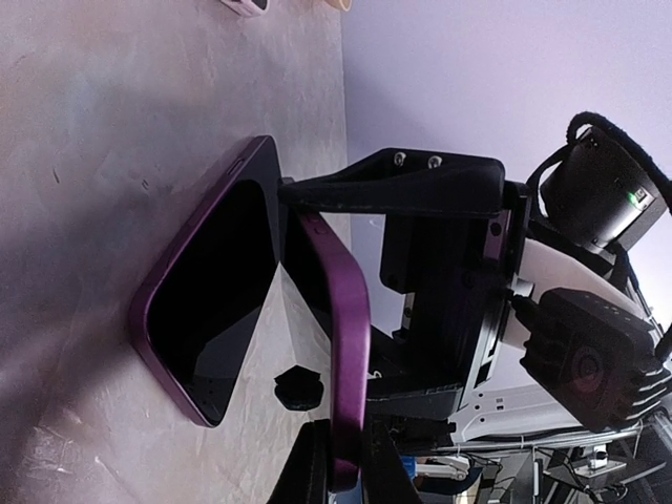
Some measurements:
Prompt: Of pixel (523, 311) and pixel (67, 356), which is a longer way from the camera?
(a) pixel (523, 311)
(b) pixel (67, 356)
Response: a

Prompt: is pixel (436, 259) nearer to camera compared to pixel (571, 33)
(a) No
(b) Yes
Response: b

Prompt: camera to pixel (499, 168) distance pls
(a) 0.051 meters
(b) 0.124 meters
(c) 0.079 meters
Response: b

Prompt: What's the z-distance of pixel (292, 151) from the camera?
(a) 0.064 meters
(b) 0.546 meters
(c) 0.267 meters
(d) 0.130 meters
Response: c

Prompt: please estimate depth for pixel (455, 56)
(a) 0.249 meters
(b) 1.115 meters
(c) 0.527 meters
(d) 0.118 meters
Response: c

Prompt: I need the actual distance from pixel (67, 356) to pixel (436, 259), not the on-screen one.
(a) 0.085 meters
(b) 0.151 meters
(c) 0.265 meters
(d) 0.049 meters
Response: b

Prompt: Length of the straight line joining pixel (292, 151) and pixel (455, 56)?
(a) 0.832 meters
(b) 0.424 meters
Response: b

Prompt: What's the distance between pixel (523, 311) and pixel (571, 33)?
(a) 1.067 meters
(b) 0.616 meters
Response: b

